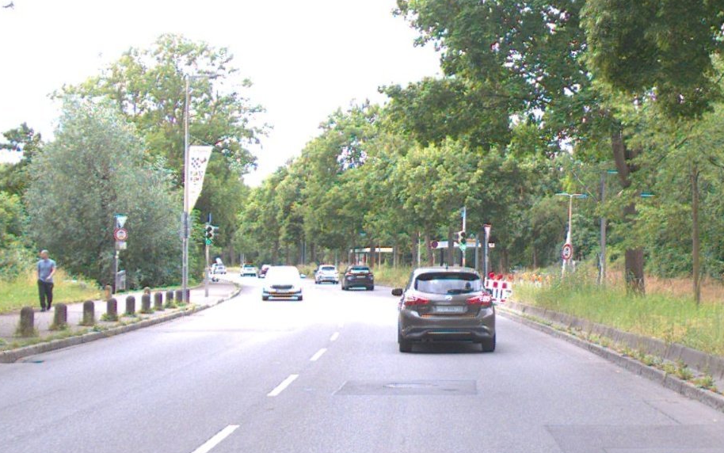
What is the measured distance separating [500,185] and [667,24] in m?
44.7

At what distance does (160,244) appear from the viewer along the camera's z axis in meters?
74.6

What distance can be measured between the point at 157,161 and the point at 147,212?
4.20m

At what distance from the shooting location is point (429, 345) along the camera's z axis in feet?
74.1

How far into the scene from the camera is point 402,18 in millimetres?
33880

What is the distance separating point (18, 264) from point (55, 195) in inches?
904

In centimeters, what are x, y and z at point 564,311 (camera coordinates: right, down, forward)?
(506, 203, 3162)

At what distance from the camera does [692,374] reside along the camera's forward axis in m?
15.9

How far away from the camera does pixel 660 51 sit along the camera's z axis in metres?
18.0

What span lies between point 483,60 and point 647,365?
14.8 meters

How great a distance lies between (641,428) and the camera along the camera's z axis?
480 inches

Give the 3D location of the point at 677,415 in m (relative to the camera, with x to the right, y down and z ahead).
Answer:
(3.34, 1.91, 13.28)

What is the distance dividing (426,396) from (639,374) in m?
4.35

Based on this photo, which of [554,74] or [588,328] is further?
[554,74]

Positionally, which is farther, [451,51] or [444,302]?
[451,51]

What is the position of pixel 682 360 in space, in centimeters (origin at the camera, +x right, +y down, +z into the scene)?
(425, 170, 1665)

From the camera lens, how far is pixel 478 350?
79.3 ft

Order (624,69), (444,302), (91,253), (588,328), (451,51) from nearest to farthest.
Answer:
(624,69)
(444,302)
(588,328)
(451,51)
(91,253)

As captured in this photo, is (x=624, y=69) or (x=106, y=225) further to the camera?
(x=106, y=225)

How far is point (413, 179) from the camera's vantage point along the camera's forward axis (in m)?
63.1

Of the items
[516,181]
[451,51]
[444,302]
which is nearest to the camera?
[444,302]

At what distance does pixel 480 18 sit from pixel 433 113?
5.27 m

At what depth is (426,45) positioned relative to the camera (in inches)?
1419
